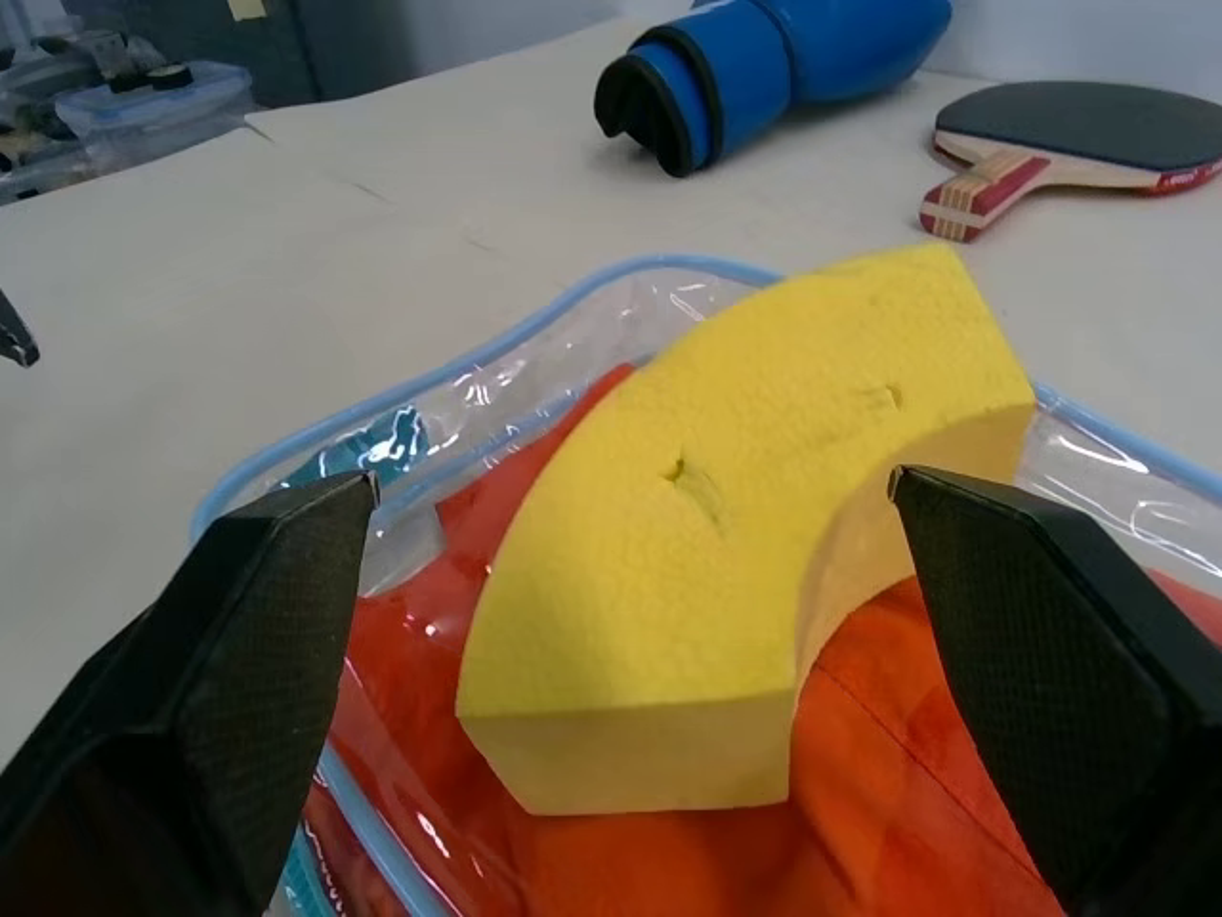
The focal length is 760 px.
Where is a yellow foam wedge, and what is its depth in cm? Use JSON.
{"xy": [711, 524], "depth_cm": 11.5}
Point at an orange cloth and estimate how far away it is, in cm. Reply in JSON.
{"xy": [892, 826], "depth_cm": 11.5}
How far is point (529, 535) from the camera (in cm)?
11.6
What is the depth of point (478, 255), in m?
0.365
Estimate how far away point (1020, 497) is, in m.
0.081
